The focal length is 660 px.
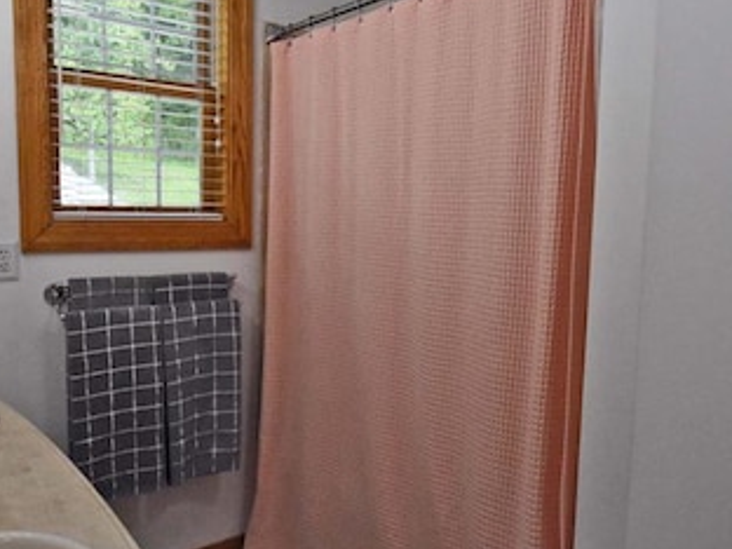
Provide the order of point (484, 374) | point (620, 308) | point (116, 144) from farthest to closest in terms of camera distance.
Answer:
1. point (116, 144)
2. point (484, 374)
3. point (620, 308)

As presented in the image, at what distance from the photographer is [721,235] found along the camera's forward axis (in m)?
1.43

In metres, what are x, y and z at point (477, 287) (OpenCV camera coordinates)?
(0.27, 0.03, 1.57)

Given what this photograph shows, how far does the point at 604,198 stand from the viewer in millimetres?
1275

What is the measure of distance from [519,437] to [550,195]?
0.54 m

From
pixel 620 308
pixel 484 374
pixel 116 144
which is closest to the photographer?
pixel 620 308

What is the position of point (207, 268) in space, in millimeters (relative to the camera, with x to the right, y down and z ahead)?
(-548, -23, 2320)

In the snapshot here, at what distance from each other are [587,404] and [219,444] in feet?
4.47

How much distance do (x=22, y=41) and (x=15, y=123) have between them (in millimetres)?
231

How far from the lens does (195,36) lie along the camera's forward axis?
2.24m

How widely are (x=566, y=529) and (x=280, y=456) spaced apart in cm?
118

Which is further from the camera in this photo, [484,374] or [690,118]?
[484,374]

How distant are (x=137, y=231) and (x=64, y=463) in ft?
3.00

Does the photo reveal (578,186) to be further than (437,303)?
No

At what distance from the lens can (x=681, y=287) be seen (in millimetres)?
1335

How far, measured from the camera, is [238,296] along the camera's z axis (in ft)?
7.87

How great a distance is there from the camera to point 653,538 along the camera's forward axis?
4.46ft

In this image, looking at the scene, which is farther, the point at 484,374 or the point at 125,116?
the point at 125,116

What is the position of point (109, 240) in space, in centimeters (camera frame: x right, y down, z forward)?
(-80, -11, 208)

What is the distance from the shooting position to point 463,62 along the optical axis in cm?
159

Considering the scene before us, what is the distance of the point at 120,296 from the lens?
2.08 meters

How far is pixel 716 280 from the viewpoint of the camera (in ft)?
4.71

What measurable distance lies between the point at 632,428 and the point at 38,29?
1879mm
